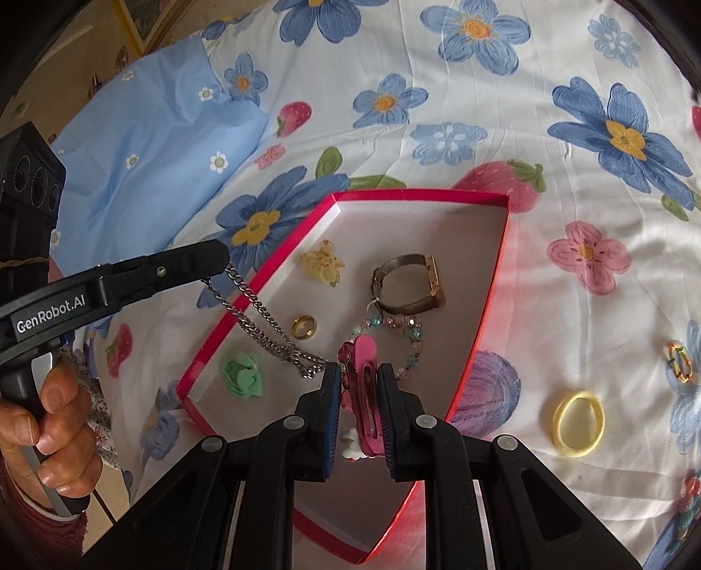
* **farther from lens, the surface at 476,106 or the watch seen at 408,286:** the surface at 476,106
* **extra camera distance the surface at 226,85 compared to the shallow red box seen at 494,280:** 0.360m
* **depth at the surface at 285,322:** 0.243m
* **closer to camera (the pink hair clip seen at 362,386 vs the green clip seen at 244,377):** the pink hair clip
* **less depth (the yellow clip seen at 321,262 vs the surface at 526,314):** the surface at 526,314
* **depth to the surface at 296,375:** 0.200m
